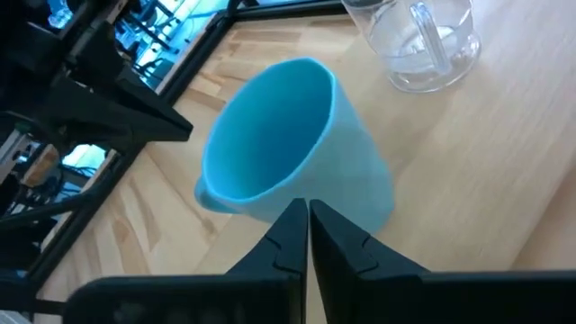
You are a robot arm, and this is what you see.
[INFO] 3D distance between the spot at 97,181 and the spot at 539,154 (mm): 755
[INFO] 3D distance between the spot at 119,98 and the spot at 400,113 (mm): 199
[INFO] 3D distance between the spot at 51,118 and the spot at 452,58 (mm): 250
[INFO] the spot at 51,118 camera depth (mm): 154
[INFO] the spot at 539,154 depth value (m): 0.16
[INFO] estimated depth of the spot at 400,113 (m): 0.22
